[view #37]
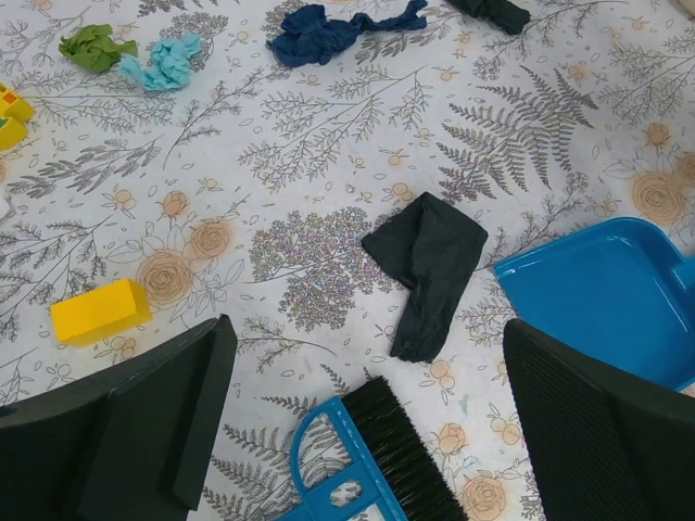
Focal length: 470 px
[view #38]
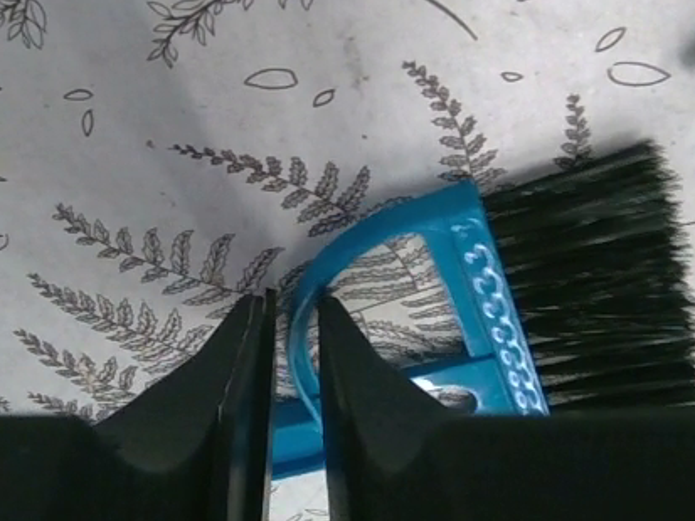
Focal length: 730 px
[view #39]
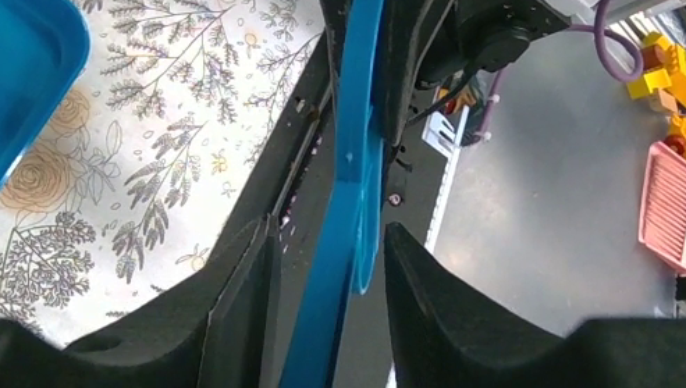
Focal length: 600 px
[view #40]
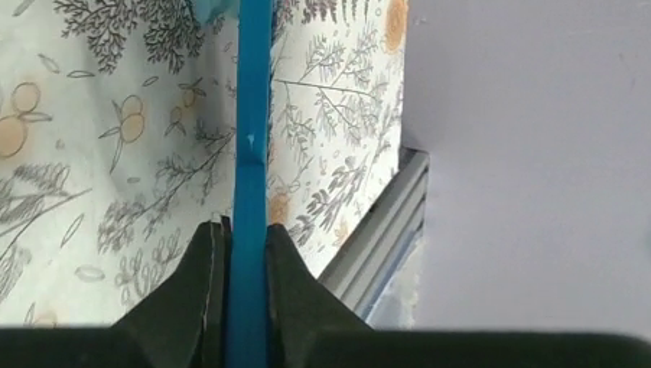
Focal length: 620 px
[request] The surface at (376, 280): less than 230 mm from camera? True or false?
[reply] False.
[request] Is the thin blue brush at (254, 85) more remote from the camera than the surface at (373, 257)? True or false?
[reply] False.
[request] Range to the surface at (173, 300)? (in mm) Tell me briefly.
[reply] Around 92 mm.
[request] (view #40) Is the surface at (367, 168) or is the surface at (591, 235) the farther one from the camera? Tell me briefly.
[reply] My answer is the surface at (591, 235).
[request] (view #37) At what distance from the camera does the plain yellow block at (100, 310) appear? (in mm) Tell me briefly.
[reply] Approximately 298 mm.
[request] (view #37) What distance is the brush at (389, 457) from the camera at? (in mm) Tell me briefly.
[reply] Roughly 285 mm.
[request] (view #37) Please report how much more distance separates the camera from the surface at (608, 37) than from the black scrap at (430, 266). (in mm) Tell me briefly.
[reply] Roughly 75 mm.
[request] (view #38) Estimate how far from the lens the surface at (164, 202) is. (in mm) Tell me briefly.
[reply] It's about 135 mm away.
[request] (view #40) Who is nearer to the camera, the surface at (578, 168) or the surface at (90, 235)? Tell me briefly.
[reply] The surface at (90, 235) is nearer.
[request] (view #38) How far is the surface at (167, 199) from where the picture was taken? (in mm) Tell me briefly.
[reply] Looks like 135 mm.
